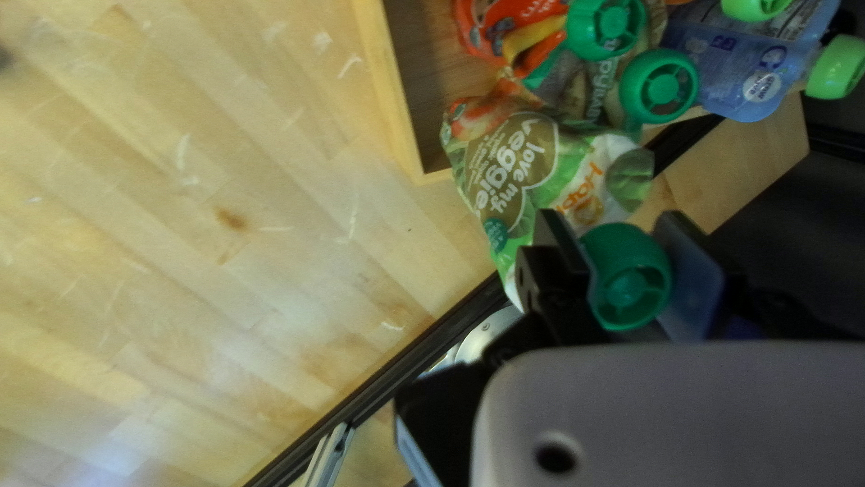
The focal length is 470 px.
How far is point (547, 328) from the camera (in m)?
0.115
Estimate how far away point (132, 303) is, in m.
0.341
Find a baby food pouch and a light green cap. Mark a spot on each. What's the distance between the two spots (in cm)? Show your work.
Baby food pouch: at (513, 171), depth ≈ 20.0 cm
Light green cap: at (834, 68), depth ≈ 24.7 cm
Offset across the image ≈ 18.7 cm
Depth offset = 24.7 - 20.0 = 4.7 cm
Distance = √(offset across the image² + depth offset²) = √(18.7² + 4.7²) = 19.3 cm
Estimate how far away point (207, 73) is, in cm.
29.5
